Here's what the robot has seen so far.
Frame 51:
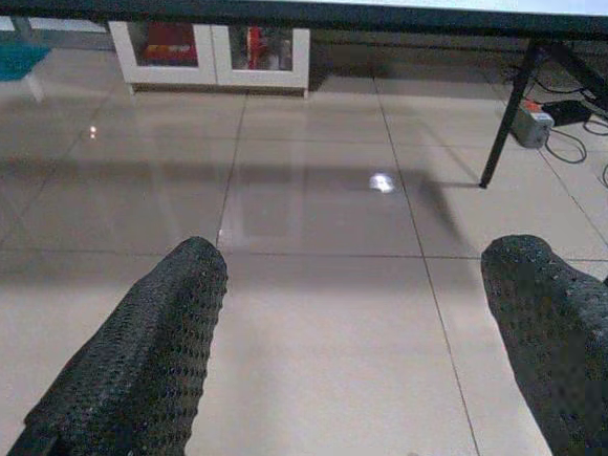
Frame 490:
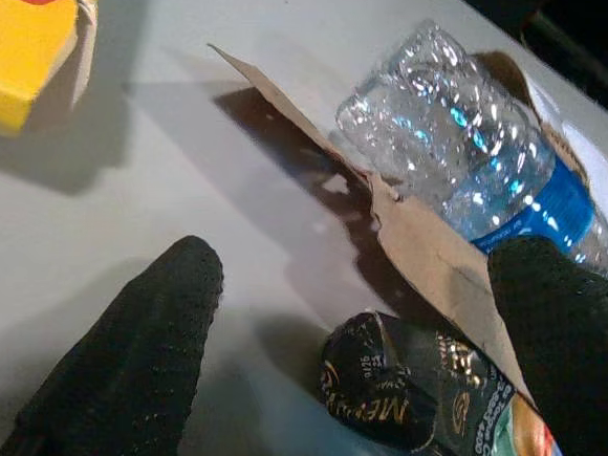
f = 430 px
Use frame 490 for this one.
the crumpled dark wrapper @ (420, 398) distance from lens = 9.5 cm.
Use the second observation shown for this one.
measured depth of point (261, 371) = 10.3 cm.
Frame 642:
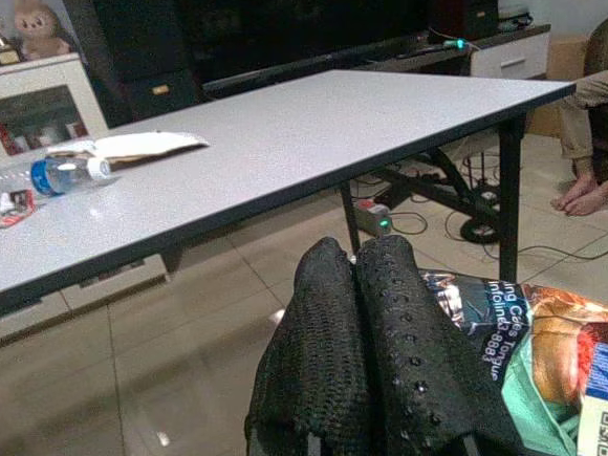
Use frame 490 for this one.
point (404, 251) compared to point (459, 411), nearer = Point (459, 411).
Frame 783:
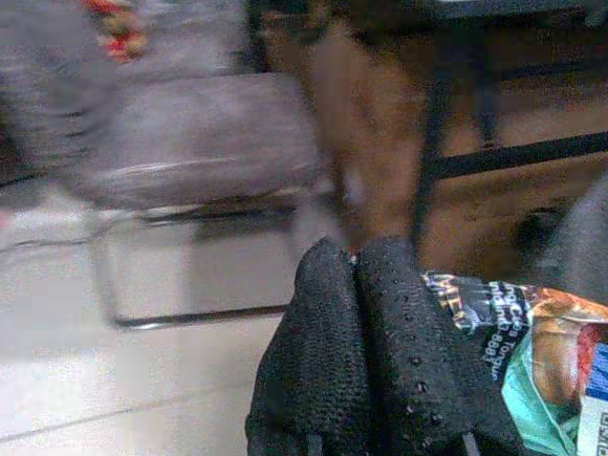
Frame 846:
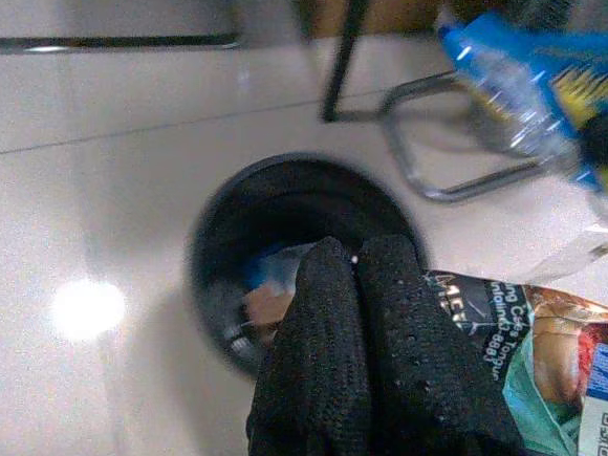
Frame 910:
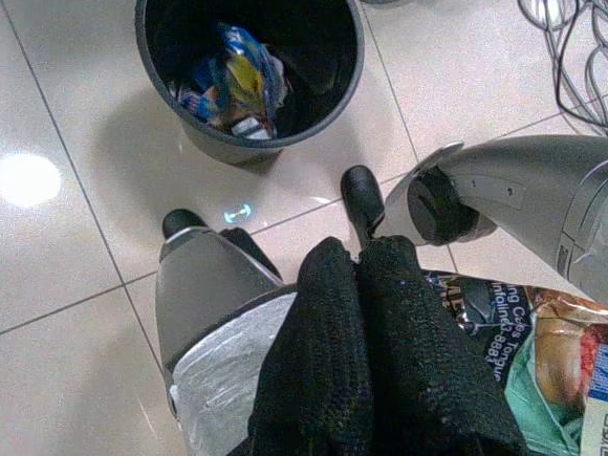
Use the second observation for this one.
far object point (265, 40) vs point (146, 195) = Point (265, 40).
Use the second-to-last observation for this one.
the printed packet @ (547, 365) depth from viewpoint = 10.6 cm.
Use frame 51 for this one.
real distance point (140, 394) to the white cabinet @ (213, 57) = 162.5 cm.
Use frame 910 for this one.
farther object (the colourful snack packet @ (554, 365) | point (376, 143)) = Point (376, 143).
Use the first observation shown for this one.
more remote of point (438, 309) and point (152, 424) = Point (438, 309).
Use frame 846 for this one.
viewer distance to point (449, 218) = 78.1 cm.
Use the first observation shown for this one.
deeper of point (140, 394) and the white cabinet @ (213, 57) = The white cabinet @ (213, 57).
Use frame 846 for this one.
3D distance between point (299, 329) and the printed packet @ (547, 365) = 7.7 cm.
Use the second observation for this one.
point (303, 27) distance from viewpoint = 21.0 cm.
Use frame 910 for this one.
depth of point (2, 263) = 63.6 cm.
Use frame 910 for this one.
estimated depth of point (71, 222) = 65.6 cm.
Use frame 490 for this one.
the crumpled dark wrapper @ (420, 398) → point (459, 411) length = 1.2 cm.
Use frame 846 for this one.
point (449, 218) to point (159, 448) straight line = 59.7 cm.
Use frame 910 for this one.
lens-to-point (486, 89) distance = 84.0 cm.
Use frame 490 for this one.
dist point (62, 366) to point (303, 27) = 19.3 cm.
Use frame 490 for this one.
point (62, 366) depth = 6.3 cm.
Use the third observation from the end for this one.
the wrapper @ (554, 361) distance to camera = 10.2 cm.
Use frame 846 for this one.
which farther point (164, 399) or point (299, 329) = Point (164, 399).
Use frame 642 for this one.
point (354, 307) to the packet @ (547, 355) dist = 5.5 cm.
